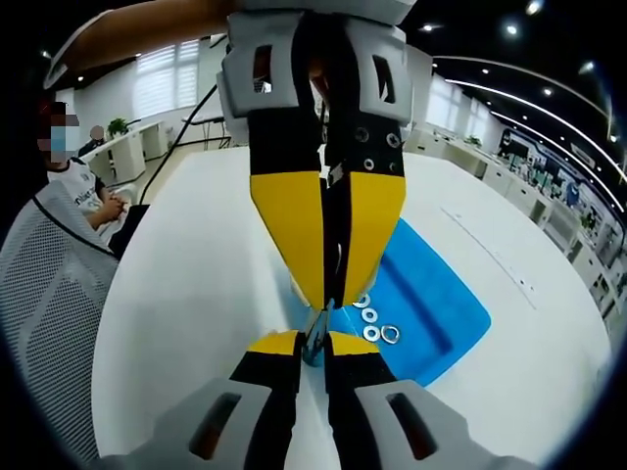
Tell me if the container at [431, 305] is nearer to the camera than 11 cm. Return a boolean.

False

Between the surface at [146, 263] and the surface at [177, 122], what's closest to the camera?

surface at [146, 263]

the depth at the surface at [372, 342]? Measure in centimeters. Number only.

15.4

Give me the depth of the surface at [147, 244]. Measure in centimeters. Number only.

21.6

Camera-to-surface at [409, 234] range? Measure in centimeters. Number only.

20.6

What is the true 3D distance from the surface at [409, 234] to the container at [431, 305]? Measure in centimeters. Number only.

7.8

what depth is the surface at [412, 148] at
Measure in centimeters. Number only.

343.2

